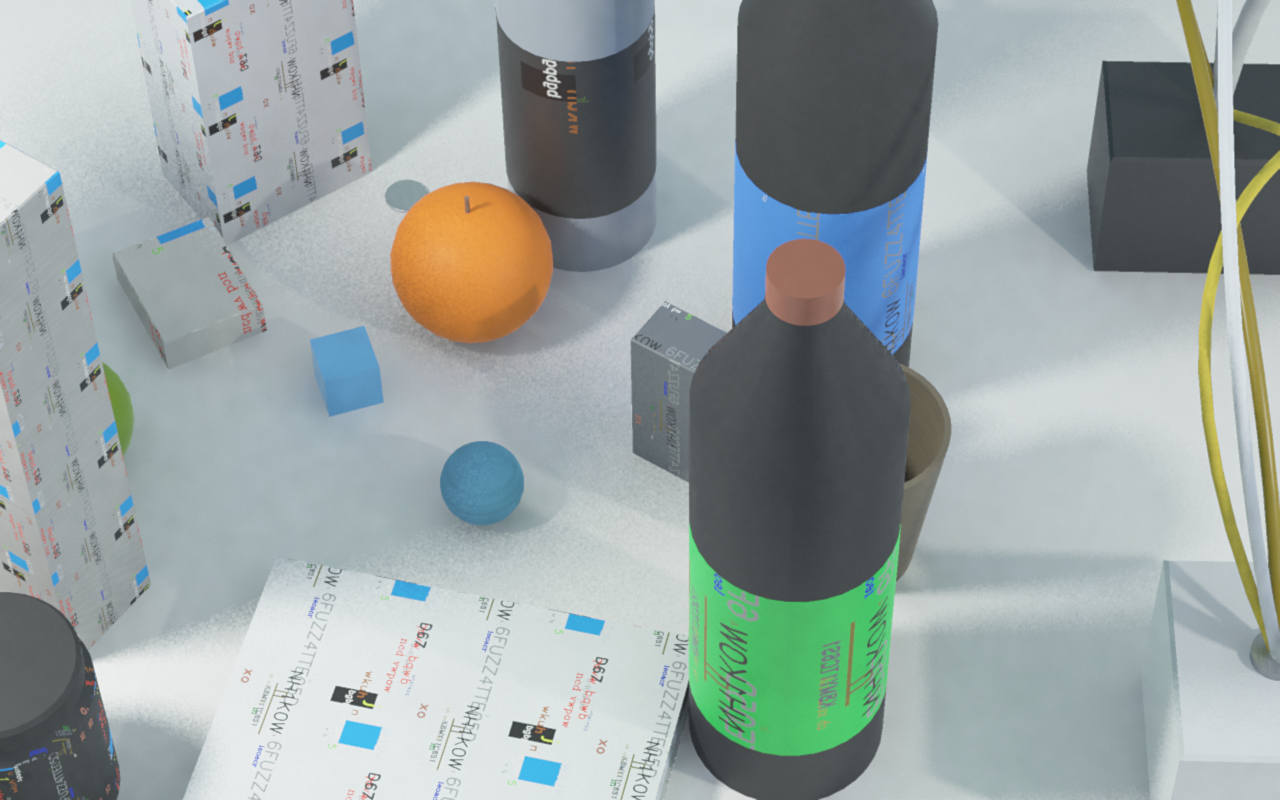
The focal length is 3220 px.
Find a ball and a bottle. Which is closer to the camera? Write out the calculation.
Ball: pixel (482, 483), depth ≈ 150.0 cm
Bottle: pixel (794, 536), depth ≈ 127.5 cm
Comparison: 127.5 < 150.0
Answer: bottle
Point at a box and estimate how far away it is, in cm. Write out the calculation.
Pixel: (189, 292)
Endpoints: (137, 312), (241, 271)
Apparent span = √((241 - 137)² + (312 - 271)²) = 112 px
Actual span ≈ 5.6 cm
Depth = focal length · actual span / apparent span = 3220 · 5.6 / 112 = 161.0 cm
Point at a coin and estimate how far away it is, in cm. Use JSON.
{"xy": [404, 195], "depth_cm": 166.0}
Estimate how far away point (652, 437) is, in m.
1.53
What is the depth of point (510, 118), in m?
1.57
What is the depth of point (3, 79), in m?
1.72
